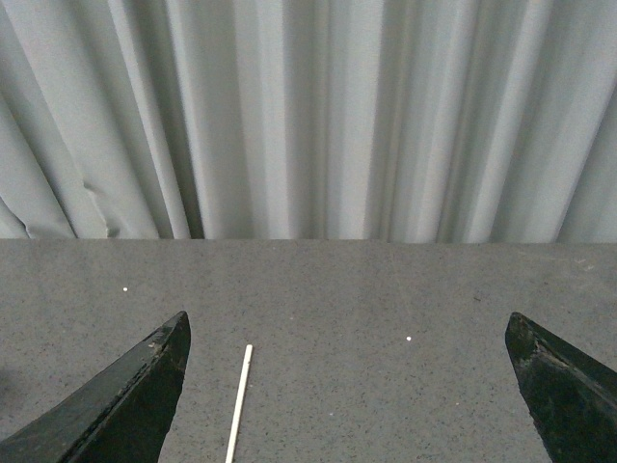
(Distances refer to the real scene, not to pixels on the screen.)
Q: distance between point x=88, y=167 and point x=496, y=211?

Around 26.9 in.

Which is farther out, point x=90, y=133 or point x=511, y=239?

That's point x=511, y=239.

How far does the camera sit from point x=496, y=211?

26.2 in from the camera.

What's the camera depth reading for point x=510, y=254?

It's roughly 25.2 in from the lens.

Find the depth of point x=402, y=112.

24.0 in.

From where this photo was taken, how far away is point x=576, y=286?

Roughly 22.2 in.

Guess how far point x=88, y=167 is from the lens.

Maybe 23.9 in.

